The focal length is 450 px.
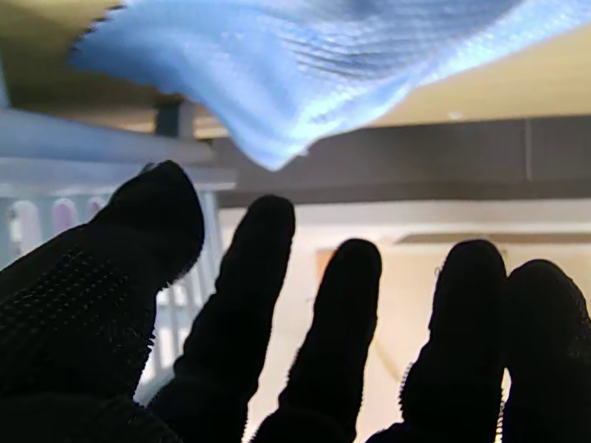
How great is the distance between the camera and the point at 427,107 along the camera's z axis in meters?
0.402

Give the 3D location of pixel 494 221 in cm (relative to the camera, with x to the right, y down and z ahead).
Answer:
(22.2, 0.0, 51.0)

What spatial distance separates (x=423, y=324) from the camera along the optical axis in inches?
20.26

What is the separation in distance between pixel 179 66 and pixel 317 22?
8.4 centimetres

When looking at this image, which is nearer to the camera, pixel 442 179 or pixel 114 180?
pixel 114 180

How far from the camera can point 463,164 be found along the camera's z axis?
1.661 ft

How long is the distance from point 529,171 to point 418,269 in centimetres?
16.0

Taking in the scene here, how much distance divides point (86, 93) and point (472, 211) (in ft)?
1.340

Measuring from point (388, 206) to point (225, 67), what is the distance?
36.4cm

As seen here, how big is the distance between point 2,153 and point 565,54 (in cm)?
29.4

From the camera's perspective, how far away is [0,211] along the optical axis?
0.161 m

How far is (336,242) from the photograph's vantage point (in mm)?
544

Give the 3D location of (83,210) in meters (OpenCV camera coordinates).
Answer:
(-0.096, -0.005, 0.198)

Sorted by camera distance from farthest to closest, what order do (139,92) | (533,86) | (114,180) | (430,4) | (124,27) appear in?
1. (533,86)
2. (139,92)
3. (114,180)
4. (124,27)
5. (430,4)

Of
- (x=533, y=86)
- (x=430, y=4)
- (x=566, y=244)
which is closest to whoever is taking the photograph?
(x=430, y=4)

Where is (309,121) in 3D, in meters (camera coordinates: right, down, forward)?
(0.005, -0.041, 0.184)

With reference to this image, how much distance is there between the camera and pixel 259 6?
14.7 centimetres

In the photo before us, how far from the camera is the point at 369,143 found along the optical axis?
1.724 feet

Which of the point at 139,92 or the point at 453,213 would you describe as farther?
the point at 453,213

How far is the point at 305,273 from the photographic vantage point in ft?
1.817

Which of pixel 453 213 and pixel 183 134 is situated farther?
pixel 453 213

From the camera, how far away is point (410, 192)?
1.700 ft

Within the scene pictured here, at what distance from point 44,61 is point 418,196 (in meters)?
0.401
